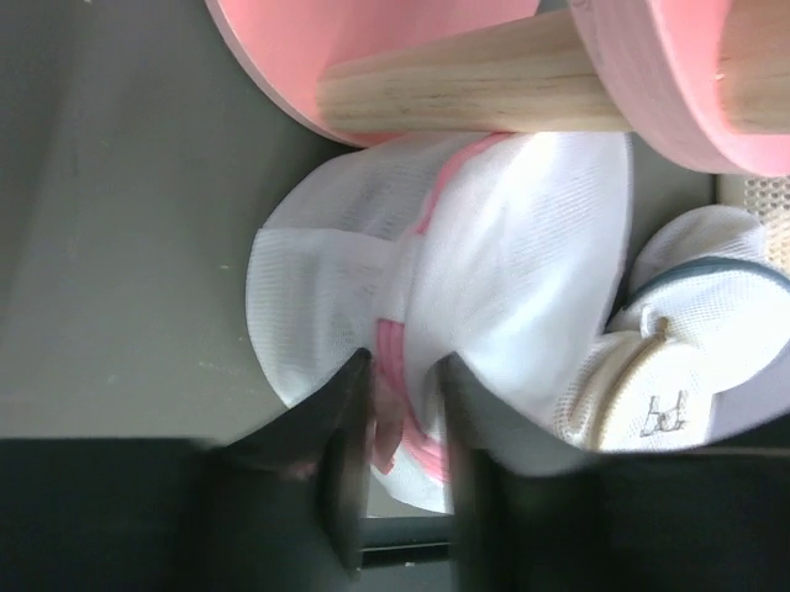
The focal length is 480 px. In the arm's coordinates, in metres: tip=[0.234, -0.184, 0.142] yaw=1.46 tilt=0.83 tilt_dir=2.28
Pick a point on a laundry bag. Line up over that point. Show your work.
Laundry bag: at (421, 249)
Where the gripper would land: (404, 358)
Gap right in the picture ≈ 0.001 m
Gap up in the picture ≈ 0.035 m
Picture right, in the arm's axes = (cos(yaw), sin(yaw)) = (cos(1.46), sin(1.46)) = (0.111, 0.994)
Picture up, in the arm's axes = (-sin(yaw), cos(yaw)) = (-0.994, 0.111)
Move = gap right × picture right + gap up × picture up = 0.001 × (0.111, 0.994) + 0.035 × (-0.994, 0.111) = (-0.035, 0.005) m
Target = tip + move = (0.234, -0.184) + (-0.035, 0.005) = (0.199, -0.179) m
Length of the move = √((-0.035)² + 0.005²) = 0.035 m
Already lined up (within 0.02 m)? 0.035 ≥ 0.02, so no
